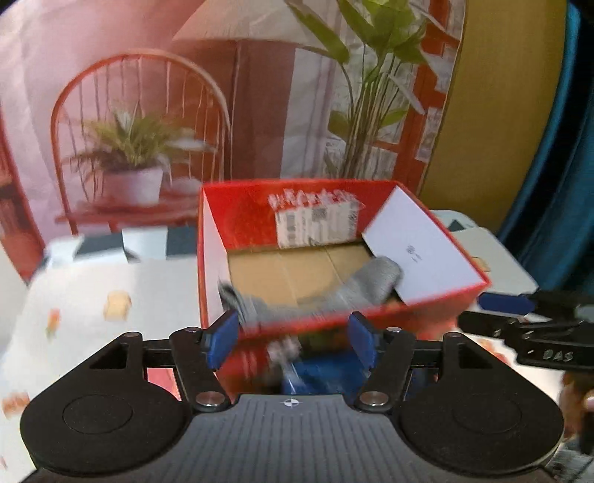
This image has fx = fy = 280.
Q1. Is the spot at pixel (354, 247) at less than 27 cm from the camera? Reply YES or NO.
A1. NO

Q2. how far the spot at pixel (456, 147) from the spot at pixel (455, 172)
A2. Just about 69 mm.

